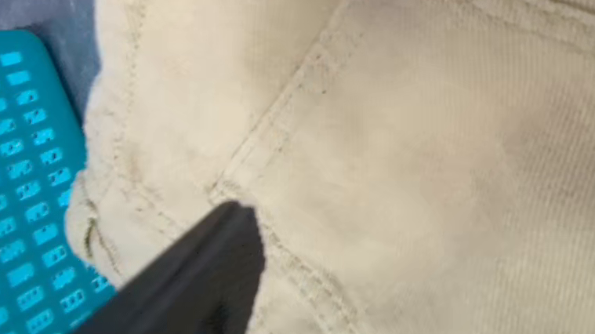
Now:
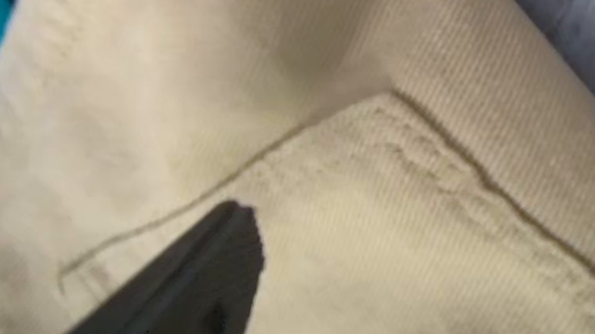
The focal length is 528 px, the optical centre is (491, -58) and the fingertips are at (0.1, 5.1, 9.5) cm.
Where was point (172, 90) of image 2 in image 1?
out of view
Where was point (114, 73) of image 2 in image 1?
[185, 14]
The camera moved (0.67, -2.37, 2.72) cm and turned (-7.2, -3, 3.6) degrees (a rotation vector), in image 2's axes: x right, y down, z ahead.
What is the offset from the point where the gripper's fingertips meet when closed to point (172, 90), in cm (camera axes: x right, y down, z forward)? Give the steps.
Match in image 1: out of view, so can't triangulate
Estimated depth ≈ 10.5 cm
Right of the camera ≈ -6.4 cm
Down from the camera ≈ 2.8 cm
From the fingertips = (right, down, depth) − fingertips = (-6.4, 2.8, 10.5) − (0.1, 5.1, 9.5) = (-6.5, -2.3, 1.0) cm
Would closing now pinch that exact spot? no
